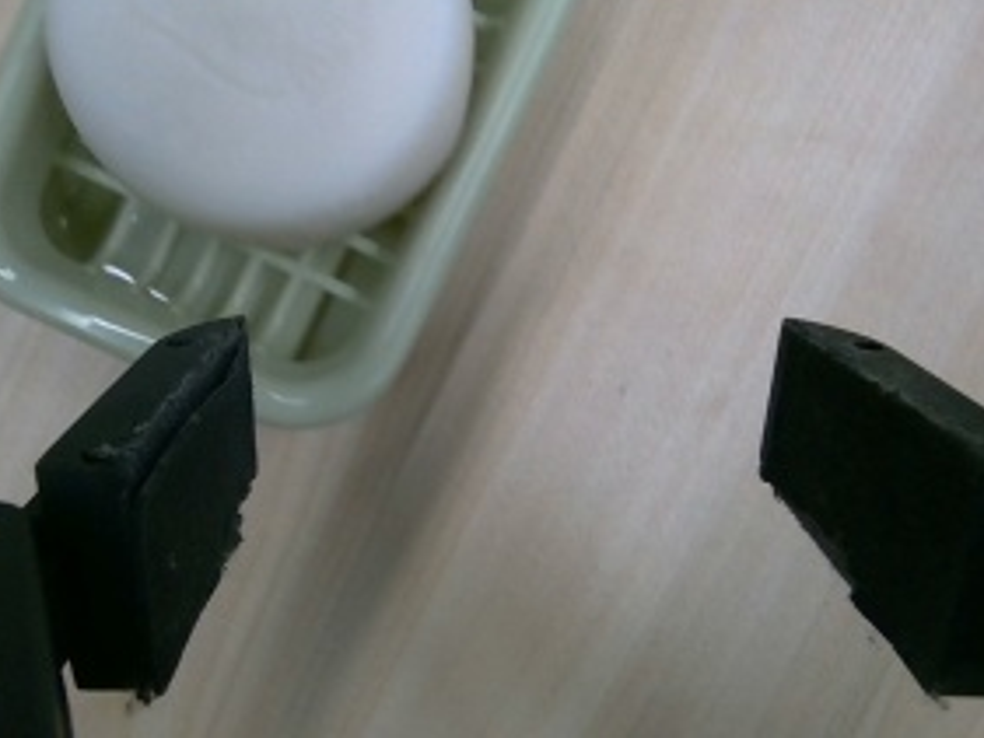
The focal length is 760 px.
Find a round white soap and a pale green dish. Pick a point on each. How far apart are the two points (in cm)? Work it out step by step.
Round white soap: at (260, 15), depth ≈ 11.1 cm
Pale green dish: at (82, 257), depth ≈ 14.5 cm
Offset across the image ≈ 5.3 cm
Depth offset = 14.5 - 11.1 = 3.4 cm
Total distance = sqrt(offset across the image^2 + depth offset^2) = sqrt(5.3^2 + 3.4^2) = 6.3 cm
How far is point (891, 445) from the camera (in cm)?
7.7
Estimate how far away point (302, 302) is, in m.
0.151
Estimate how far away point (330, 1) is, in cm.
11.1
